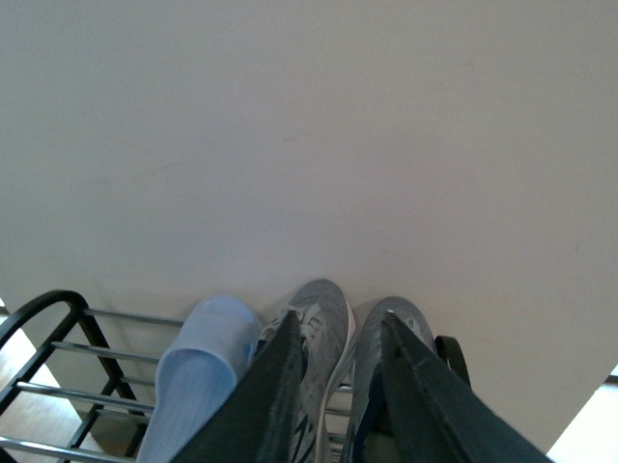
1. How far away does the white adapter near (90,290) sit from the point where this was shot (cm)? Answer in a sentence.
The camera can't see the white adapter from here.
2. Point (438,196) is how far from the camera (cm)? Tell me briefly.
Somewhere near 39.0 cm.
